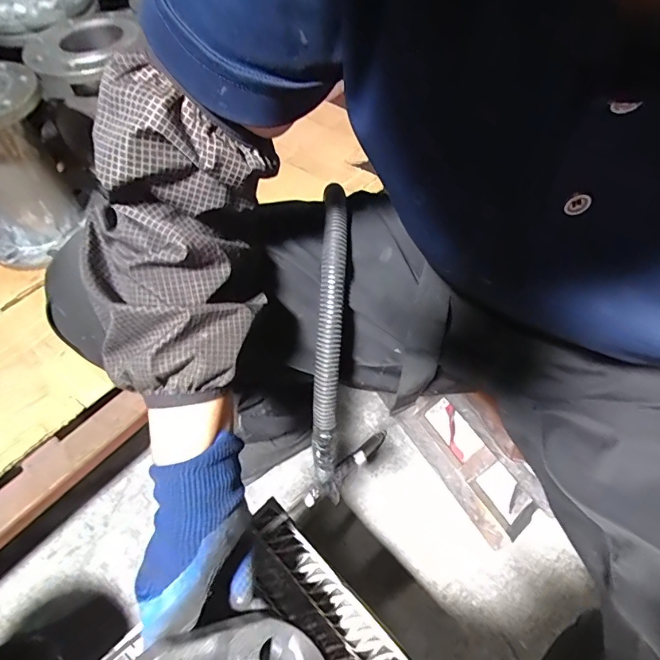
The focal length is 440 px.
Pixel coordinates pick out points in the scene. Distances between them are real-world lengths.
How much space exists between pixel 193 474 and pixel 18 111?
604mm

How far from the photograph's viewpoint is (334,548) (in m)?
0.609

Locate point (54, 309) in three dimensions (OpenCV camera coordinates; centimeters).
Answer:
(-20.4, -1.5, 32.7)

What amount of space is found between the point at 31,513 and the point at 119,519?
136mm

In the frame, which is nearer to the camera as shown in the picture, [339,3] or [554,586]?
[339,3]

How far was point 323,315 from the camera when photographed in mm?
360

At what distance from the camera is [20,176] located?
701 millimetres

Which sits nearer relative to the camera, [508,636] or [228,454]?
[228,454]

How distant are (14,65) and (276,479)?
0.706 meters

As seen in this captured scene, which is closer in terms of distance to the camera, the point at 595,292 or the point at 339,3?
the point at 339,3

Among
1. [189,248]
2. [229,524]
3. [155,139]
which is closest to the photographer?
[155,139]

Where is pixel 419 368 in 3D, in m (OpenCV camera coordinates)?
(0.082, 0.035, 0.404)

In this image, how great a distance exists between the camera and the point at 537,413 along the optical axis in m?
0.384

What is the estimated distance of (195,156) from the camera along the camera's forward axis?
0.752ft

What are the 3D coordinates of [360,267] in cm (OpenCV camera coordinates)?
(2.7, -5.5, 38.9)

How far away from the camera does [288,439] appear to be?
2.083ft

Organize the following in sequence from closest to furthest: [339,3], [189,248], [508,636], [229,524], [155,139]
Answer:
[339,3], [155,139], [189,248], [229,524], [508,636]

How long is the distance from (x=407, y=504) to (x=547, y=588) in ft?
0.665

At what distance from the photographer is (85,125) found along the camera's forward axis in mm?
744

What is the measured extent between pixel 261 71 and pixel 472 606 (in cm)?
64.1

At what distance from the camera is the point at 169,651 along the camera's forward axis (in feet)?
0.879

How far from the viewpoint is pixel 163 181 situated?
0.241m

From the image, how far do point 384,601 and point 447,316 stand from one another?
42.2 cm
